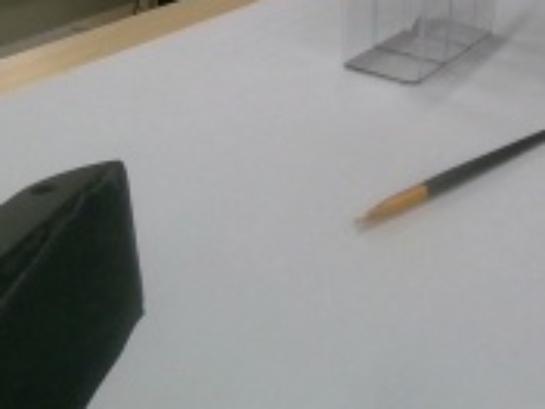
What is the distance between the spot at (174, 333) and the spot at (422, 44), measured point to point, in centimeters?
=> 24.7
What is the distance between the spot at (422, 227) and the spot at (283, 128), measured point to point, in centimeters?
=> 11.6
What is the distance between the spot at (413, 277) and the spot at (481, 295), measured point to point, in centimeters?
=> 2.8
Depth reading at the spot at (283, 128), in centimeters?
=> 37.8
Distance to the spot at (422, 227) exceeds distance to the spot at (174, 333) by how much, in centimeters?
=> 4.1
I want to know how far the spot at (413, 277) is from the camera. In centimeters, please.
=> 26.7
